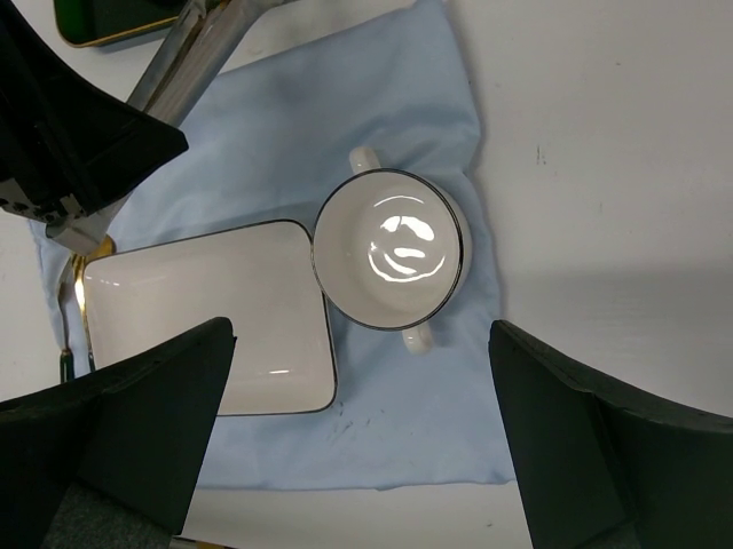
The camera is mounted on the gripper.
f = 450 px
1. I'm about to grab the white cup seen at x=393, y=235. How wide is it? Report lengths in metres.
0.107
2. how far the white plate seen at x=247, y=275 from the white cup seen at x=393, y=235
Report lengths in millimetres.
129
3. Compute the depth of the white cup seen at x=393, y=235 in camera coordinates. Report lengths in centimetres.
33.1
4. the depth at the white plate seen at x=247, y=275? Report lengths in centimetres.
37.2
